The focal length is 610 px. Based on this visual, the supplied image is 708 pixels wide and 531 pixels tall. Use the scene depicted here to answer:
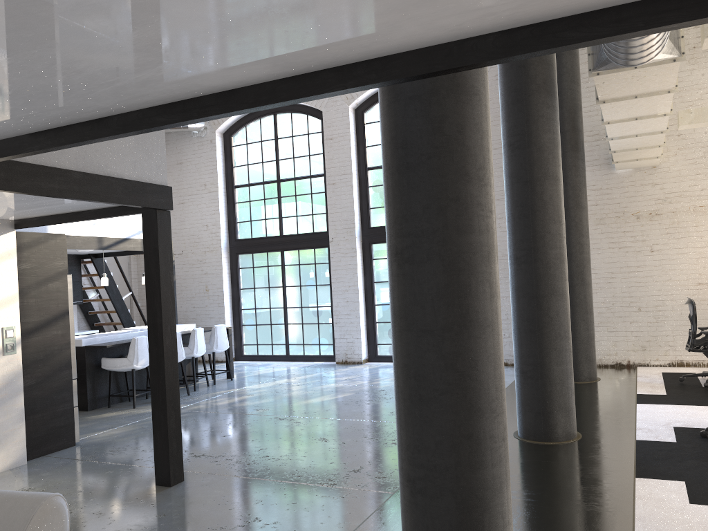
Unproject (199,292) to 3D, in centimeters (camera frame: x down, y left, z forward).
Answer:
(36, 322, 1277)

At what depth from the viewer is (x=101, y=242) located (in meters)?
9.17

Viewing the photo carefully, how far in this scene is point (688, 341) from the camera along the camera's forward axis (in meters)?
7.93

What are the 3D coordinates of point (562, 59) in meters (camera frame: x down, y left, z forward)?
(-2.94, -2.83, 8.34)

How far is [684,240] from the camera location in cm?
901

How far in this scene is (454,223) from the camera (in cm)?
271

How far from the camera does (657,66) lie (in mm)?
4520

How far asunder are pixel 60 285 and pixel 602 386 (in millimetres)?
6566

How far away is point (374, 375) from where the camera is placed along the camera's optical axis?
988 centimetres

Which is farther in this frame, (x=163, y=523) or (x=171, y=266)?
(x=171, y=266)

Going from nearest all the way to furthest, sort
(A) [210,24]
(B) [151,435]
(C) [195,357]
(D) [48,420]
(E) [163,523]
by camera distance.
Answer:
1. (A) [210,24]
2. (E) [163,523]
3. (D) [48,420]
4. (B) [151,435]
5. (C) [195,357]

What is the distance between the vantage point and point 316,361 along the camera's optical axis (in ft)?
39.1

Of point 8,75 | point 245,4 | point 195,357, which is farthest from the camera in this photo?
point 195,357

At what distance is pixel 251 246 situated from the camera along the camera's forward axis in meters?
12.5

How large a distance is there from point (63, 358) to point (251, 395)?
9.68ft

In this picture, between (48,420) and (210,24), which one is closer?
(210,24)

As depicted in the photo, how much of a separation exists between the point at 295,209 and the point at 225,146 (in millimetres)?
2121

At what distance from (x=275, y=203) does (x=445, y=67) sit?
418 inches

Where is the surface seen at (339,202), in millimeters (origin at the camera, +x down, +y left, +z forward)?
(-1349, 276, 11370)

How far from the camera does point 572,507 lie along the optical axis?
13.1ft

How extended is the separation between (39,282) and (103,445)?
1.77 metres

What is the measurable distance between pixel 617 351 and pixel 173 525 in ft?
24.6

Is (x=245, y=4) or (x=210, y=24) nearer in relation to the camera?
(x=245, y=4)
